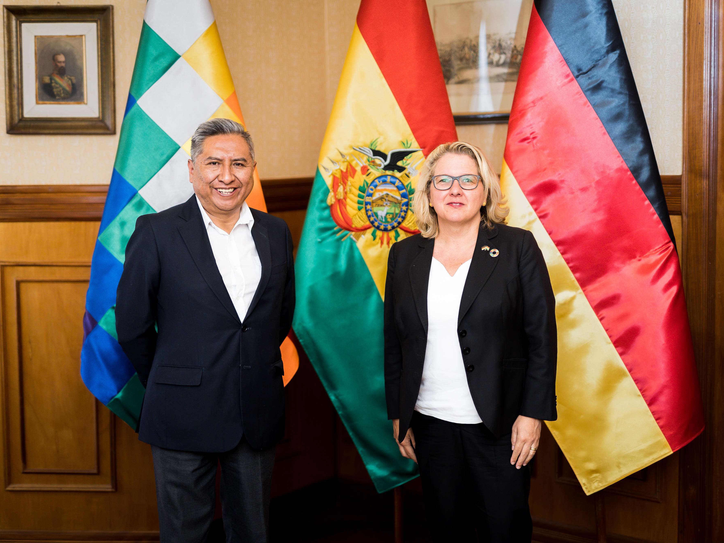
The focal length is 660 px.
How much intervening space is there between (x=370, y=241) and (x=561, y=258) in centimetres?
63

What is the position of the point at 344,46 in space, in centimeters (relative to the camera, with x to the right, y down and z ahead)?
(-8, -100, 293)

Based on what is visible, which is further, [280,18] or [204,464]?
[280,18]

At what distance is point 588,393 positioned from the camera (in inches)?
80.1

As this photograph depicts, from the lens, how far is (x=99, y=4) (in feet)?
7.87

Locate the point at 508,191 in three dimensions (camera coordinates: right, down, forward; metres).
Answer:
(0.46, -0.25, 2.07)

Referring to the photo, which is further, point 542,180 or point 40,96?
point 40,96

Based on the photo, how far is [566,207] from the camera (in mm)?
2020

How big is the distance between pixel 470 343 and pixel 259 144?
57.2 inches

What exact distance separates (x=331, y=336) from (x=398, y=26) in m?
1.05

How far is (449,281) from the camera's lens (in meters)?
1.73

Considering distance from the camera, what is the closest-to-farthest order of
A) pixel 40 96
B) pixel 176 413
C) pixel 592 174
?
pixel 176 413
pixel 592 174
pixel 40 96

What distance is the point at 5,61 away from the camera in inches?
94.0

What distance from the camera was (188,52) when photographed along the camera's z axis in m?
2.10

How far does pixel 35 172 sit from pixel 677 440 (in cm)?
238

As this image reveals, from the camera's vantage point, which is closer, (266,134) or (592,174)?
(592,174)

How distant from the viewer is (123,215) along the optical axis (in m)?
2.09

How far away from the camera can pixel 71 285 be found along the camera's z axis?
249 centimetres

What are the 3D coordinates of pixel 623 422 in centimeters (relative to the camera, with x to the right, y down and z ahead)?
(80, 46, 201)

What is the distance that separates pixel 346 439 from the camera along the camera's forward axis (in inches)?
120

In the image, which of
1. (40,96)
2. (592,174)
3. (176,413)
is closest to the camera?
(176,413)

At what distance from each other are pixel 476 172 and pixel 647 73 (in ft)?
3.06

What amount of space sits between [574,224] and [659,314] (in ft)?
1.20
